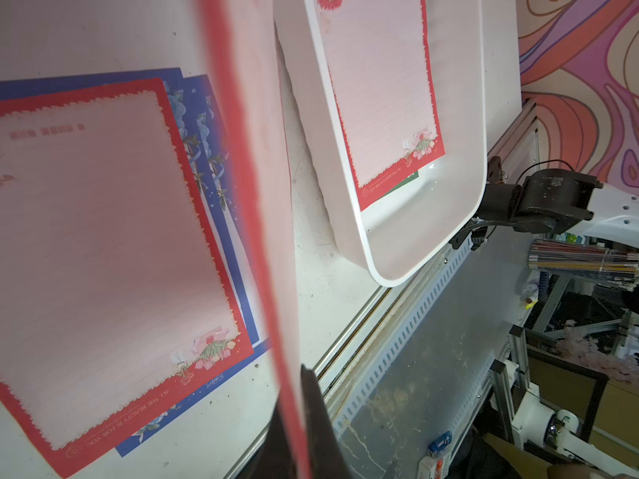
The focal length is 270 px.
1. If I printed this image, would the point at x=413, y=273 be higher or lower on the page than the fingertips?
The point at x=413, y=273 is higher in the image.
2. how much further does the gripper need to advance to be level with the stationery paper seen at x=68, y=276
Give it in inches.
Estimated 3.7 in.
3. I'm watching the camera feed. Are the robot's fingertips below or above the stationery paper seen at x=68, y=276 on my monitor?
In the picture, the robot's fingertips are below the stationery paper seen at x=68, y=276.
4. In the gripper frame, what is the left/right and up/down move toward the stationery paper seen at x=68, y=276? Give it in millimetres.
It's 162 mm left and 24 mm down.
